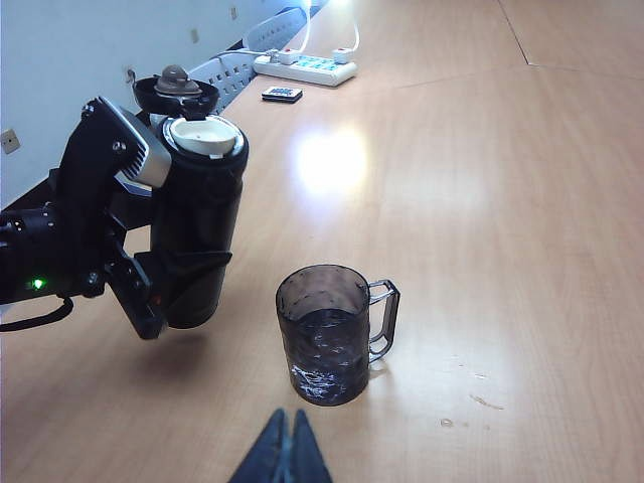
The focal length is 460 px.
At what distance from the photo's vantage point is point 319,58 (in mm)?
1201

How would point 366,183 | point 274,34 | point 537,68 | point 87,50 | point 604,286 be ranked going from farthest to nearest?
point 87,50
point 274,34
point 537,68
point 366,183
point 604,286

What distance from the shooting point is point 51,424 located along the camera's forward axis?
402 mm

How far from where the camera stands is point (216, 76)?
1152 millimetres

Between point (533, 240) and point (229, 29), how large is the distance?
4286mm

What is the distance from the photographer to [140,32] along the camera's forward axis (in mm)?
3012

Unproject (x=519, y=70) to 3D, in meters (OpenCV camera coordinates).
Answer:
(0.463, -0.413, 1.114)

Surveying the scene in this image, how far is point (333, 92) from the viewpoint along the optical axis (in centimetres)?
109.4

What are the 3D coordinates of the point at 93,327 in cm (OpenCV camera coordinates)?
(-25.4, 9.3, 49.8)

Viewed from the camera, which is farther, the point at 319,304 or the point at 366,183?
the point at 366,183

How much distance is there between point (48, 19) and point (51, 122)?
518 mm

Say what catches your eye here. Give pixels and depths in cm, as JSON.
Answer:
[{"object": "worktop", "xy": [522, 251], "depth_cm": 55.1}, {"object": "power strip", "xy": [302, 64], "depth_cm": 117.9}, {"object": "cup", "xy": [328, 347], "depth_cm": 36.1}]

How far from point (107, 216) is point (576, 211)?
56.5cm

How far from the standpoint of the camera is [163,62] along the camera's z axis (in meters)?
3.26

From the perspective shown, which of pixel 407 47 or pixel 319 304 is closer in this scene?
pixel 319 304

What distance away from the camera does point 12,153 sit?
2156 millimetres

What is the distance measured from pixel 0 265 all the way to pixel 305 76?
38.42 inches

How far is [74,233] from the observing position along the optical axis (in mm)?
310
